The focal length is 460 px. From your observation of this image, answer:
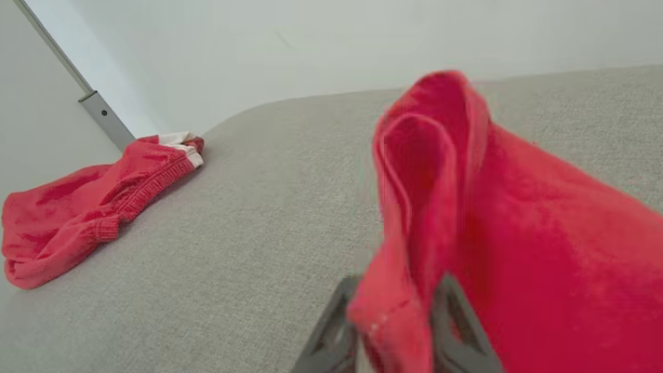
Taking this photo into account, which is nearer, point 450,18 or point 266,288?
point 266,288

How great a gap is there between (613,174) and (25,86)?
113.2 centimetres

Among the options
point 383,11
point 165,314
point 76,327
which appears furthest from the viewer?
point 383,11

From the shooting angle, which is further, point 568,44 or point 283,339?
point 568,44

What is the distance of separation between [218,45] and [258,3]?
0.147m

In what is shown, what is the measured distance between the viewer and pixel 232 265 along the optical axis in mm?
312

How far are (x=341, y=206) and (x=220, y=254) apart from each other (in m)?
0.093

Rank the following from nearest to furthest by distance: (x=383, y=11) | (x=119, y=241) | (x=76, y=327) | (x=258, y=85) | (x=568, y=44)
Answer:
(x=76, y=327), (x=119, y=241), (x=568, y=44), (x=383, y=11), (x=258, y=85)

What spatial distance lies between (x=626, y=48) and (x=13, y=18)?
108.8 centimetres

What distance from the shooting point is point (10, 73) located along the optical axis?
103.8 cm

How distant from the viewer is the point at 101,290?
14.97 inches

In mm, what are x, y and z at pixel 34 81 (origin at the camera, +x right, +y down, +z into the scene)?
(-583, -201, 1063)

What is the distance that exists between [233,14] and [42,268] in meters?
0.513

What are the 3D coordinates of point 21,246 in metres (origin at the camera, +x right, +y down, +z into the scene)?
(-0.290, 0.060, 0.478)

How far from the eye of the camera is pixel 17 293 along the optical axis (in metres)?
0.474

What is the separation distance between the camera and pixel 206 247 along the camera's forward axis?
0.348m

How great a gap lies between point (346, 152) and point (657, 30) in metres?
0.340

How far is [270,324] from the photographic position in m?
0.248

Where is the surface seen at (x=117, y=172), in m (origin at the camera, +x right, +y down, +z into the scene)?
(-0.207, -0.011, 0.500)

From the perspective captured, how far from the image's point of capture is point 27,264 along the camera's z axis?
448mm

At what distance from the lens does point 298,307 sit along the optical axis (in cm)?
24.6

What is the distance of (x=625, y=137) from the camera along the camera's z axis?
0.239 m

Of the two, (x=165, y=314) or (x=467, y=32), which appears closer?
(x=165, y=314)
